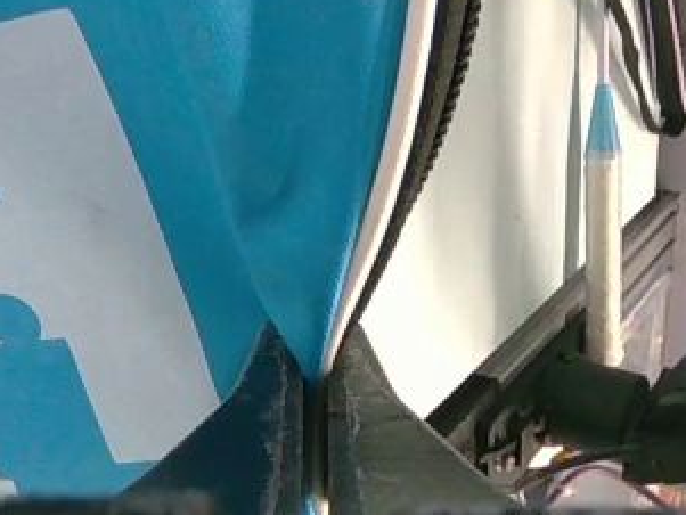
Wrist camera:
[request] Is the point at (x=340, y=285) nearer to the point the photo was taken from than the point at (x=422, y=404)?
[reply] Yes.
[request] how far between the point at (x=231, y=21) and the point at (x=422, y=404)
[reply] 0.414 metres.
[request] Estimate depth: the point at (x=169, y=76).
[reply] 0.132 metres.
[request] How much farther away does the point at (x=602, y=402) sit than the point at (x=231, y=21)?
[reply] 0.476 metres.
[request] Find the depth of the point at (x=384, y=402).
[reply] 0.105 metres.
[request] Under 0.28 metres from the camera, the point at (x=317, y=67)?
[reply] Yes.
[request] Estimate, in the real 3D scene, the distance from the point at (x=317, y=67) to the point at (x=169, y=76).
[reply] 0.030 metres.
